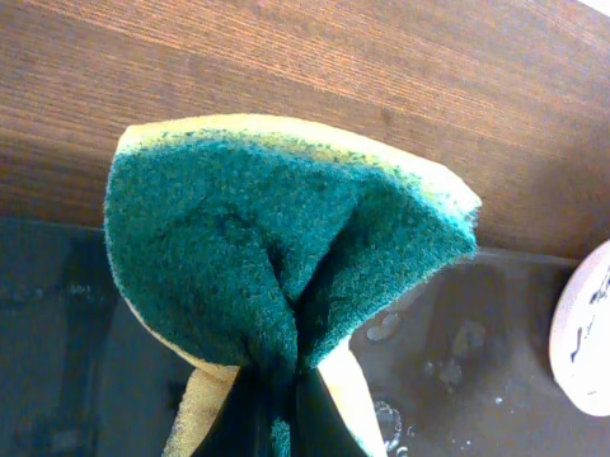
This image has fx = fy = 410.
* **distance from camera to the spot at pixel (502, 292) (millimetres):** 376
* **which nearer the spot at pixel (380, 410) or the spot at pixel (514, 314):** spot at pixel (380, 410)
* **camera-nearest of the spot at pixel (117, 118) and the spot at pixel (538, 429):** spot at pixel (117, 118)
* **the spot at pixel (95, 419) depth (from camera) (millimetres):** 244
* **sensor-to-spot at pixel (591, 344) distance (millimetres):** 421
